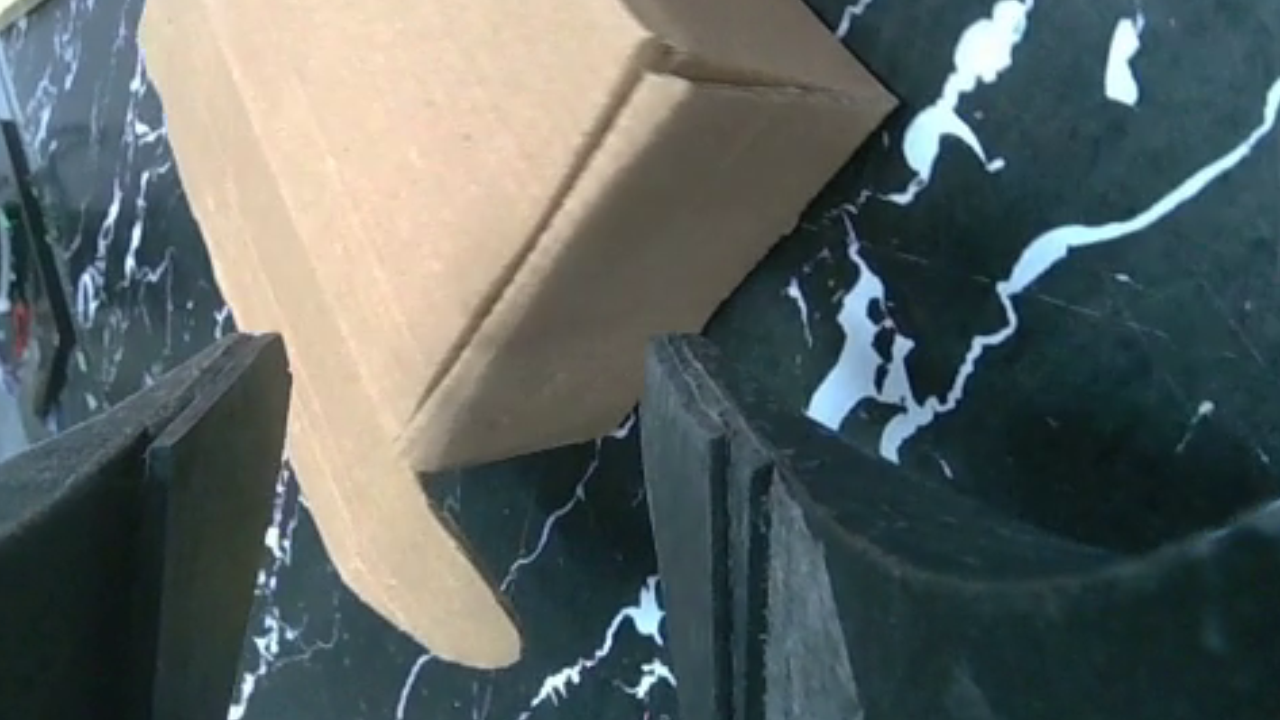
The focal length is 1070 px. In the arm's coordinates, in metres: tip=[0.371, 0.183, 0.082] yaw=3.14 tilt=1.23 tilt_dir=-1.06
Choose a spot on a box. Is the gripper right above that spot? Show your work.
Box: at (499, 106)
Spot straight below the gripper: (761, 346)
Error right in the picture ~ -0.004 m
Error up in the picture ~ 0.036 m
Picture right, in the arm's axes = (cos(yaw), sin(yaw)) = (cos(3.14), sin(3.14)) = (-1.000, 0.002)
Picture up, in the arm's axes = (-sin(yaw), cos(yaw)) = (-0.002, -1.000)
Move = error right * picture right + error up * picture up = -0.004 * (-1.000, 0.002) + 0.036 * (-0.002, -1.000) = (0.004, -0.036) m
New position = tip + move = (0.371, 0.183) + (0.004, -0.036) = (0.375, 0.147) m
Length of the move = sqrt(0.004**2 + (-0.036)**2) = 0.036 m
Lined up (within 0.02 m)? 0.036 >= 0.02, so no
